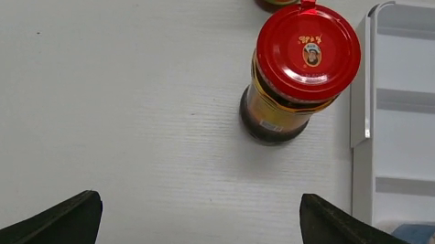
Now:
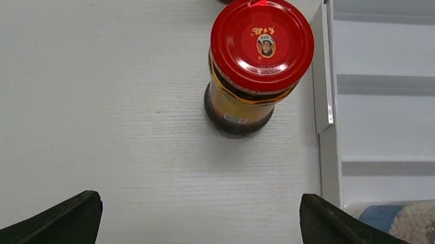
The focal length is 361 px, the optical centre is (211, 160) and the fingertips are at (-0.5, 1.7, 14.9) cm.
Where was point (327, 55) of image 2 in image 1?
[368, 68]
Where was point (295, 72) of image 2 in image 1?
[339, 83]
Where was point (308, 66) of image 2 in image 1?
[352, 77]
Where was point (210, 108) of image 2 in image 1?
[245, 113]
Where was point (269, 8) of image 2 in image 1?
[318, 18]
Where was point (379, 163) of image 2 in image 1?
[415, 181]
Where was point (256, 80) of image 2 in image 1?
[299, 88]
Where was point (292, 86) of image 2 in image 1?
[334, 97]
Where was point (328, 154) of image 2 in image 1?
[361, 169]
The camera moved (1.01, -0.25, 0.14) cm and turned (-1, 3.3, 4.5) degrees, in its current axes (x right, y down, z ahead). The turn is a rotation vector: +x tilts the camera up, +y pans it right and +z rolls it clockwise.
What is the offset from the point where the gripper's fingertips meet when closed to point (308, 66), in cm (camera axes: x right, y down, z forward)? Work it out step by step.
Same point in image 1: (352, 77)
Lens distortion: small, but there's too little parallax to triangulate reliably
Estimated depth ≈ 22.3 cm
Right of the camera = (x − centre x) × depth ÷ focal length = (308 − 211) × 22.3 ÷ 361 = 6.0 cm
Down from the camera = (y − centre y) × depth ÷ focal length = (66 − 160) × 22.3 ÷ 361 = -5.8 cm
Offset = (right, down, depth) − fingertips = (6.0, -5.8, 22.3) − (-0.5, 1.7, 14.9) = (6.5, -7.5, 7.4) cm
Would closing now pinch that exact spot? no
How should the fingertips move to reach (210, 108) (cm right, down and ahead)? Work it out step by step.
Same point in image 1: (245, 113)
Lens distortion: small, but there's too little parallax to triangulate reliably
Estimated depth ≈ 32.6 cm
Right of the camera = (x − centre x) × depth ÷ focal length = (210 − 211) × 32.6 ÷ 361 = -0.1 cm
Down from the camera = (y − centre y) × depth ÷ focal length = (108 − 160) × 32.6 ÷ 361 = -4.7 cm
Offset = (right, down, depth) − fingertips = (-0.1, -4.7, 32.6) − (-0.5, 1.7, 14.9) = (0.4, -6.4, 17.7) cm
Would closing now pinch that exact spot? no
